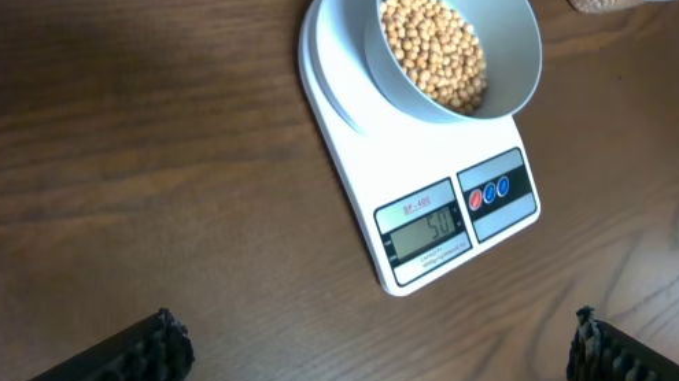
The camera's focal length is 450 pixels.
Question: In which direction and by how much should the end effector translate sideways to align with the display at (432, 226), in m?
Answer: 0.035 m right

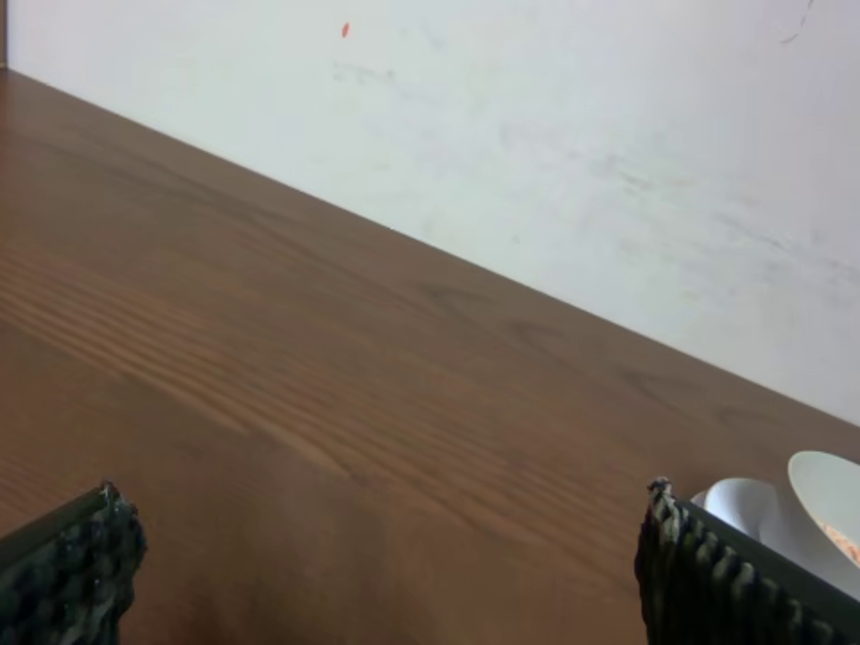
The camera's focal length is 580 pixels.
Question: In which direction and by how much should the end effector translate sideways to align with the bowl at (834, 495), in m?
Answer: 0.274 m right

